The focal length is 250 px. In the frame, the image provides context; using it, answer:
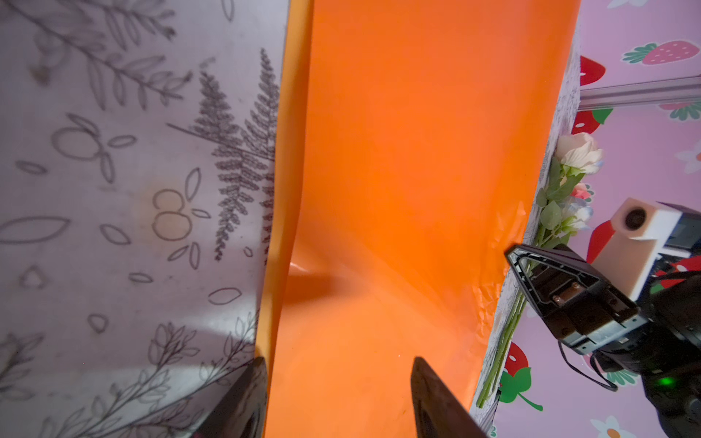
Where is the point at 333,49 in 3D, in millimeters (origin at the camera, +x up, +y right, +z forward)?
(58, -3, 84)

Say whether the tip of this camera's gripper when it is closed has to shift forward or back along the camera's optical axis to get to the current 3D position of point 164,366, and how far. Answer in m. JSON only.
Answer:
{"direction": "back", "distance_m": 0.021}

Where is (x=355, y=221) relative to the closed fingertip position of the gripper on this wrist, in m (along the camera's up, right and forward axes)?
(0.054, 0.007, 0.014)

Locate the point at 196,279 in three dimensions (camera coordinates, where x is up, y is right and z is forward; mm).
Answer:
(-14, -44, 74)

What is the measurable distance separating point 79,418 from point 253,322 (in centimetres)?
4.7

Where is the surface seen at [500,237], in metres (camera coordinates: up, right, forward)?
(-0.008, 0.164, 0.250)

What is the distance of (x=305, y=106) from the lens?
0.09 meters

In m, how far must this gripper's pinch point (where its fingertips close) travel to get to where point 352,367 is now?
0.05

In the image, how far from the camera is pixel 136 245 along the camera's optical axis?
0.06m

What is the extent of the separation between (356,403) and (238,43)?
0.17m

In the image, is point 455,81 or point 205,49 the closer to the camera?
point 205,49

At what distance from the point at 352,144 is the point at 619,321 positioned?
0.986 feet

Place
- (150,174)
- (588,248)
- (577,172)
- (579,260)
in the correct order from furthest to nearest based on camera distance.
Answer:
(588,248), (577,172), (579,260), (150,174)

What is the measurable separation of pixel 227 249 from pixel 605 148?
2.758 feet

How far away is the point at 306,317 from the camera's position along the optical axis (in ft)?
0.35

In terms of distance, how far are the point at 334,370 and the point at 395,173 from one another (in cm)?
9.8

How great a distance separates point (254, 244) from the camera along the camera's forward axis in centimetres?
8.5

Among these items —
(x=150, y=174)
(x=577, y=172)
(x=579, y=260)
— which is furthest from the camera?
(x=577, y=172)

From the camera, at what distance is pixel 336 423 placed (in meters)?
0.14

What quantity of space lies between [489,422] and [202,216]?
834 millimetres

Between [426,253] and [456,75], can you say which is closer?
[456,75]

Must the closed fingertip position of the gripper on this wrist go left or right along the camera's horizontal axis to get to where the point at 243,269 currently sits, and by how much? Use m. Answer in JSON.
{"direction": "left", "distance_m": 0.033}

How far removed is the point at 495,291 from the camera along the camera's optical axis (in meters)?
0.28

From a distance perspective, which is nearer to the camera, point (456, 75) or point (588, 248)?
point (456, 75)

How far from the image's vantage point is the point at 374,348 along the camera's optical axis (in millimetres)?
144

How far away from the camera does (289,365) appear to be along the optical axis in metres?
0.11

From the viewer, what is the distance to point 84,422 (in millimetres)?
63
